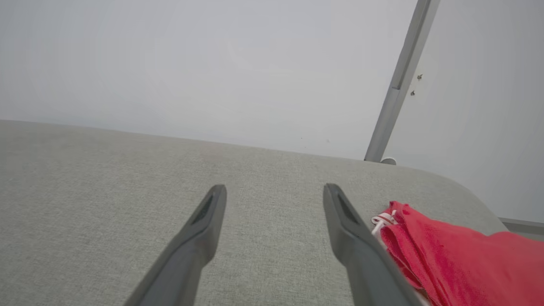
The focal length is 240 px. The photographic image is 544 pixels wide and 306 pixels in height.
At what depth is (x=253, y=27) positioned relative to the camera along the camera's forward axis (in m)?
0.472

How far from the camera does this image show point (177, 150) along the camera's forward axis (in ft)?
1.253

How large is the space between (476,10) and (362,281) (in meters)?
0.660

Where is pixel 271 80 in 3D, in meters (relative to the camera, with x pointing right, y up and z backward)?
(-0.002, 0.159, -0.525)

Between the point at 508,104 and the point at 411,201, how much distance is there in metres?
0.488

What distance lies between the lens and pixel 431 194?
36.4cm

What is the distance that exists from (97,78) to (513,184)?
1145 millimetres

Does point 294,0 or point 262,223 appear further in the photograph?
point 294,0

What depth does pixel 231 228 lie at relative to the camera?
252 mm

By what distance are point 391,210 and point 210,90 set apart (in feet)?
1.424

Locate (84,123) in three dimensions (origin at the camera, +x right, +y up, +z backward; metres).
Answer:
(-0.477, 0.076, -0.589)

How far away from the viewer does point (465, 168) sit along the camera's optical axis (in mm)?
665

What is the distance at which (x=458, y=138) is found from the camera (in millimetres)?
622

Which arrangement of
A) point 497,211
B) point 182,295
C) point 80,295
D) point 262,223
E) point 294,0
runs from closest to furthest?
point 182,295, point 80,295, point 262,223, point 294,0, point 497,211

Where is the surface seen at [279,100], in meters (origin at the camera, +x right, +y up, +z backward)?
(0.017, 0.121, -0.547)

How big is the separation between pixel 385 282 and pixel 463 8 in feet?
2.105

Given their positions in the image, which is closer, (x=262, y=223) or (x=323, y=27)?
(x=262, y=223)

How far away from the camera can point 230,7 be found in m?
0.452

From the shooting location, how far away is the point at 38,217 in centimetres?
23.7

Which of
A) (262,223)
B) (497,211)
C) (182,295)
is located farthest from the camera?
(497,211)

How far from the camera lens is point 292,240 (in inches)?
9.76

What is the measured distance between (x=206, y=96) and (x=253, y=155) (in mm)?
237

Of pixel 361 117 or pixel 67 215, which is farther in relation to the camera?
pixel 361 117
